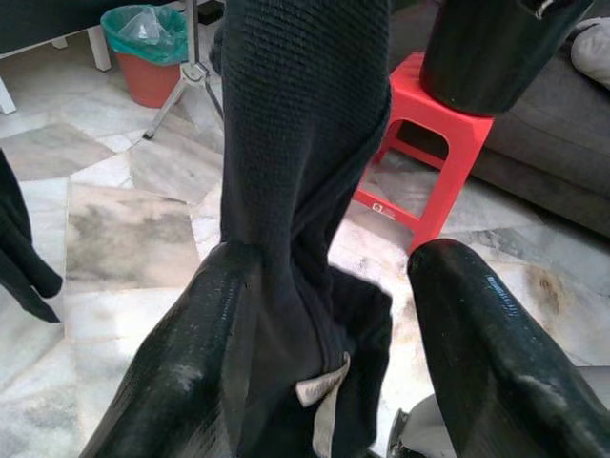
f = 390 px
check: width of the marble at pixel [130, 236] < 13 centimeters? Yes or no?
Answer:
no
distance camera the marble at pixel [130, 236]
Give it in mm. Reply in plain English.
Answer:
The camera is separated from the marble at pixel [130, 236] by 1014 millimeters.
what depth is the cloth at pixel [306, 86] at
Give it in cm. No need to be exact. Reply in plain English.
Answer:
The camera sees the cloth at pixel [306, 86] at a depth of 8 centimeters.
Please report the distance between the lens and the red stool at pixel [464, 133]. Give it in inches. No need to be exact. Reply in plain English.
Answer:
Looking through the camera, the red stool at pixel [464, 133] is about 35 inches away.
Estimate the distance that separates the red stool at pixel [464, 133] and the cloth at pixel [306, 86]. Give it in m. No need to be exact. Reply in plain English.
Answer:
The direct distance between the red stool at pixel [464, 133] and the cloth at pixel [306, 86] works out to 0.91 meters.
